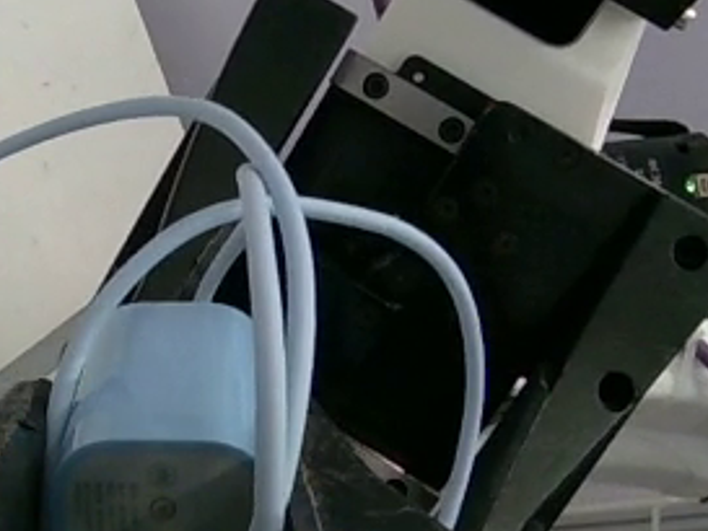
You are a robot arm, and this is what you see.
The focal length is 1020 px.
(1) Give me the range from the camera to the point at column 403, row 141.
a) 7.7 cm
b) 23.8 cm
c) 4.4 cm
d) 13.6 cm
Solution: b
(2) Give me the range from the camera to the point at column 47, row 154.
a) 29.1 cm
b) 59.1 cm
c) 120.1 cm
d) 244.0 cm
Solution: b
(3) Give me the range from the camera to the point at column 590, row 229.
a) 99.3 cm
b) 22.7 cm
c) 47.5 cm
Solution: b
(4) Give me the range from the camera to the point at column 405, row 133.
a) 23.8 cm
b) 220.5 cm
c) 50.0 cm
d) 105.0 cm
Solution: a
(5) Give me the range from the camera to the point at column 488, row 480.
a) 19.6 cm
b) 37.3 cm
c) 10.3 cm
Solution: a
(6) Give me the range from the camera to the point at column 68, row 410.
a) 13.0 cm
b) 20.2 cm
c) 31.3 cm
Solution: a
